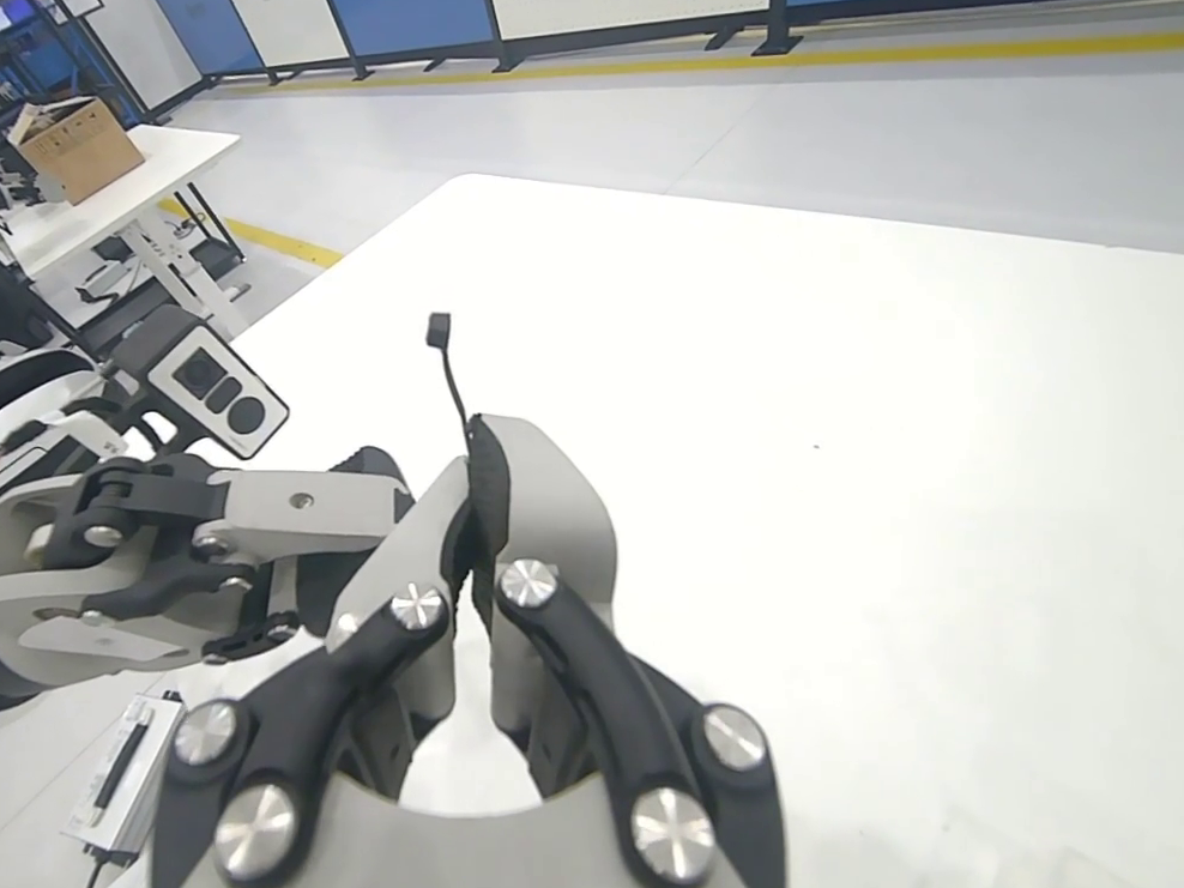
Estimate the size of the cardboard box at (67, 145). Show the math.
Real span ~ 22.6 cm
Edges: (35, 169), (112, 114)
Span in pixels = sqrt((112 - 35)**2 + (169 - 114)**2) = 95 px
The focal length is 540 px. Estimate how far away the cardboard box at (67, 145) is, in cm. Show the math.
Depth = focal length * real span / span in pixels = 540 * 22.6 / 95 = 128.5 cm
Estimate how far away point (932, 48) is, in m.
1.70
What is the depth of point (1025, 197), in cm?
125.7
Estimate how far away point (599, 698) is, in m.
0.07
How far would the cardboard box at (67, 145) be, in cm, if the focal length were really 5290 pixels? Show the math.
Depth = focal length * real span / span in pixels = 5290 * 22.6 / 95 = 1258.5 cm
